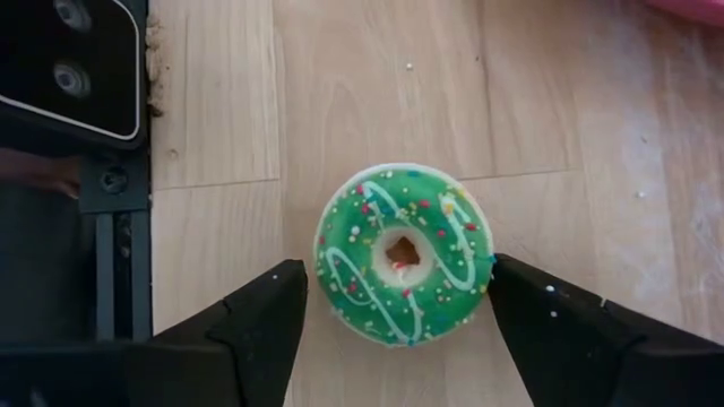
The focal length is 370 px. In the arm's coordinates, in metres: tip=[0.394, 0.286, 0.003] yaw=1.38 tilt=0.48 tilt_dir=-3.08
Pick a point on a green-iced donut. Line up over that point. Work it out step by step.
Green-iced donut: at (403, 253)
Where the gripper would land: (399, 267)
Error right in the image ~ 0.001 m
Error up in the image ~ 0.004 m
Image right, in the arm's axes = (cos(yaw), sin(yaw)) = (cos(1.38), sin(1.38)) = (0.190, 0.982)
Image up, in the arm's axes = (-sin(yaw), cos(yaw)) = (-0.982, 0.190)
Move = error right * image right + error up * image up = 0.001 * (0.190, 0.982) + 0.004 * (-0.982, 0.190) = (-0.004, 0.002) m
Target = tip + move = (0.394, 0.286) + (-0.004, 0.002) = (0.390, 0.288) m
Length of the move = sqrt((-0.004)**2 + 0.002**2) = 0.004 m
Lined up before moving (within 0.02 m)? 0.004 < 0.02, so yes
